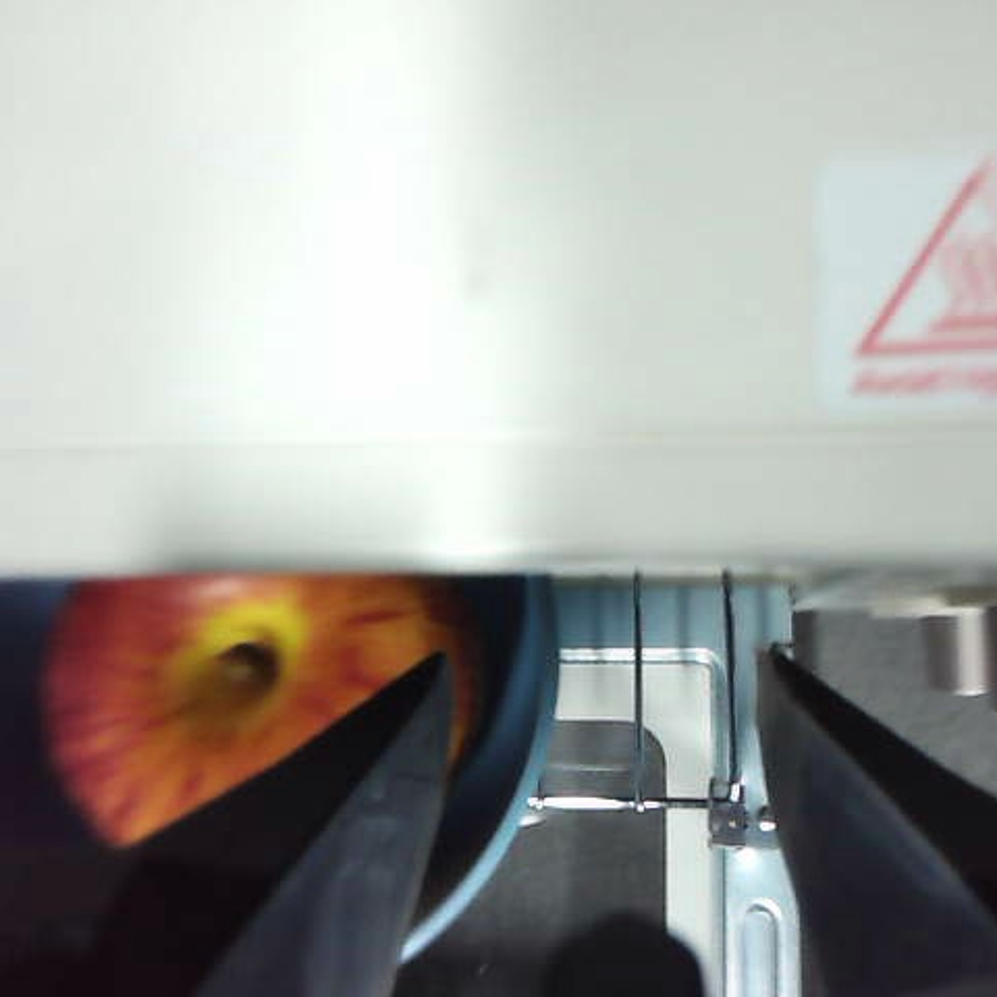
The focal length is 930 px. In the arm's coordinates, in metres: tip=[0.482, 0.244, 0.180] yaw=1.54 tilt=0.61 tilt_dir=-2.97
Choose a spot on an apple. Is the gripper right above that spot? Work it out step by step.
Apple: at (183, 680)
Spot straight below the gripper: (670, 691)
Gap right in the picture ~ -0.069 m
Gap up in the picture ~ 0.000 m
Picture right, in the arm's axes = (cos(yaw), sin(yaw)) = (cos(1.54), sin(1.54)) = (0.031, 1.000)
Picture up, in the arm's axes = (-sin(yaw), cos(yaw)) = (-1.000, 0.031)
Move = gap right * picture right + gap up * picture up = -0.069 * (0.031, 1.000) + 0.000 * (-1.000, 0.031) = (-0.002, -0.069) m
New position = tip + move = (0.482, 0.244) + (-0.002, -0.069) = (0.480, 0.175) m
Length of the move = sqrt((-0.002)**2 + (-0.069)**2) = 0.069 m
Lined up (within 0.02 m)? 0.069 >= 0.02, so no
